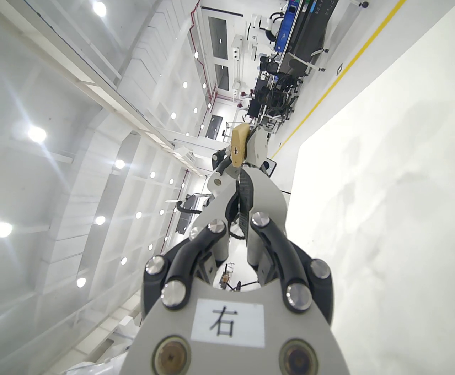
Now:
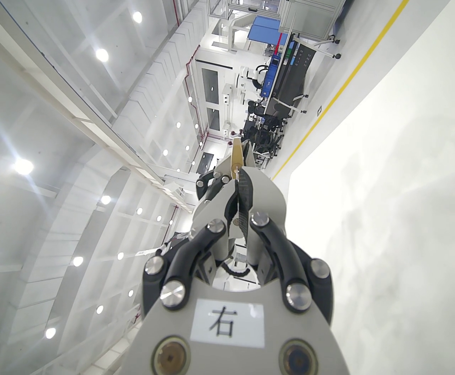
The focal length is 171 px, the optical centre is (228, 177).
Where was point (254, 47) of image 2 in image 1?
out of view
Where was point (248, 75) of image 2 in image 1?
[260, 25]
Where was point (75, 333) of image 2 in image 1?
[103, 281]
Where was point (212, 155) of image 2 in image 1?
[221, 118]
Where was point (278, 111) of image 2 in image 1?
[293, 69]
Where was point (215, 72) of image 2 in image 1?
[223, 21]
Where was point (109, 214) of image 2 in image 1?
[124, 177]
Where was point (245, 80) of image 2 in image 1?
[258, 31]
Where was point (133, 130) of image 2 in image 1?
[139, 92]
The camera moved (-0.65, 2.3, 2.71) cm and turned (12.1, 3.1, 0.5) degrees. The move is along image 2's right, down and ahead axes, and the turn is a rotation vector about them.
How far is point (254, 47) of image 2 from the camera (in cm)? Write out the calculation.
Same point in image 1: out of view, so can't triangulate
Estimated depth ≈ 675.5 cm
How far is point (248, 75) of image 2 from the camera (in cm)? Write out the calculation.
Same point in image 1: (260, 25)
Lens distortion: too large to triangulate
Estimated depth ≈ 398.7 cm
